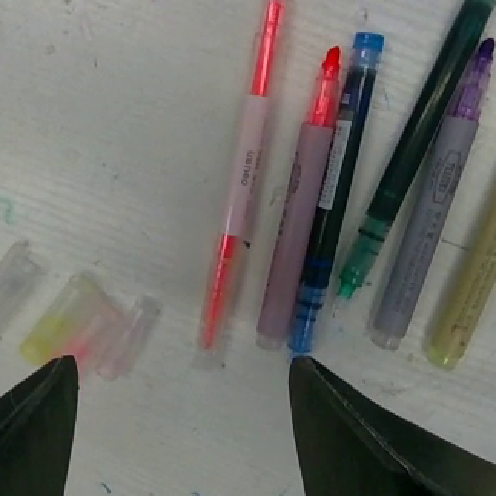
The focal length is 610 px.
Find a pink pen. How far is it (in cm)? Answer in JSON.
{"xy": [317, 129], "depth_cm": 19.6}
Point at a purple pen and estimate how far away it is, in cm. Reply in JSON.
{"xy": [456, 135], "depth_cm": 18.9}
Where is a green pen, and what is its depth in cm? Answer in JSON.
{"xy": [462, 37], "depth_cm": 18.5}
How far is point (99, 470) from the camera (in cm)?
25.2
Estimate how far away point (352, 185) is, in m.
0.207
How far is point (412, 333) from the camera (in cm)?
21.5
